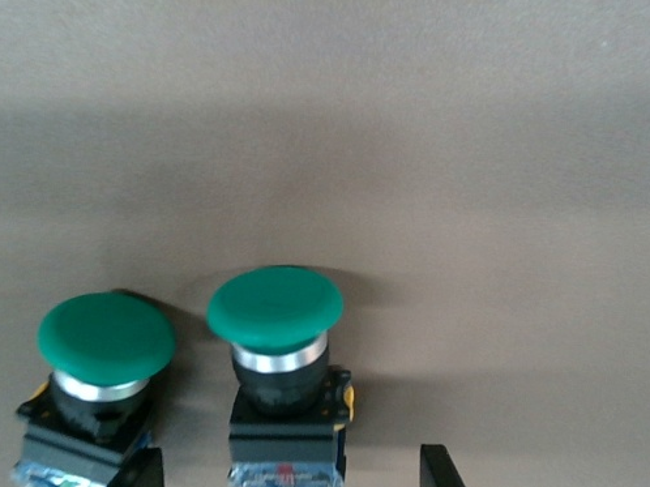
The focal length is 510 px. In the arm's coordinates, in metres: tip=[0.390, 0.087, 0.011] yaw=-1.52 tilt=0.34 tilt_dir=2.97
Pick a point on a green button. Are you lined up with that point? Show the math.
Green button: at (107, 338)
Spot straight below the gripper: (293, 463)
Offset right in the picture ≈ -0.054 m
Offset up in the picture ≈ 0.046 m
Picture right, in the arm's axes = (cos(yaw), sin(yaw)) = (cos(-1.52), sin(-1.52)) = (0.051, -0.999)
Picture up, in the arm's axes = (-sin(yaw), cos(yaw)) = (0.999, 0.051)
Move = offset right × picture right + offset up × picture up = -0.054 × (0.051, -0.999) + 0.046 × (0.999, 0.051) = (0.043, 0.056) m
Target = tip + move = (0.390, 0.087) + (0.043, 0.056) = (0.433, 0.143) m
Length of the move = √(0.043² + 0.056²) = 0.071 m
Lined up (within 0.02 m)? 0.071 ≥ 0.02, so no
